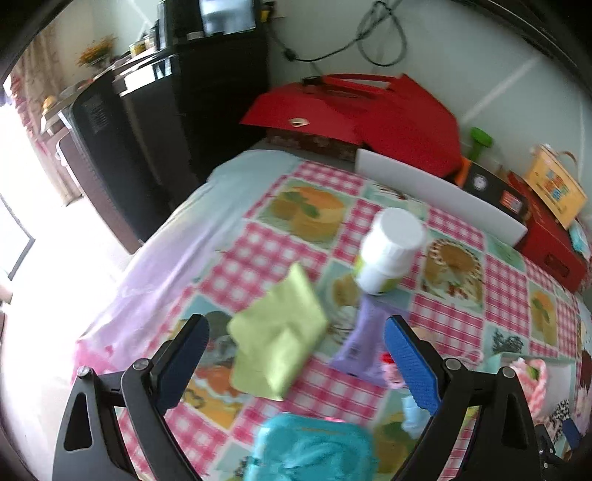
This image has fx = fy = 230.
Depth to the checked tablecloth near <281, 248>, please. Round it.
=> 0.30 m
Depth to the folded light-green cloth near <279, 340>, please. Round it.
=> 0.23 m
Depth to the point at <150, 122>, please. Round it.
=> 0.54 m
Depth to the point at <148, 242>, please. Round it.
=> 0.31 m
Depth to the purple packet near <364, 340>, please. Round it.
=> 0.22 m
Depth to the white bottle near <388, 255>, please. Round it.
=> 0.20 m
Give the depth of the teal box near <314, 449> relative to the camera. Round it.
=> 0.10 m
Estimate the distance between the camera and the point at <220, 412>. Round it.
=> 0.18 m
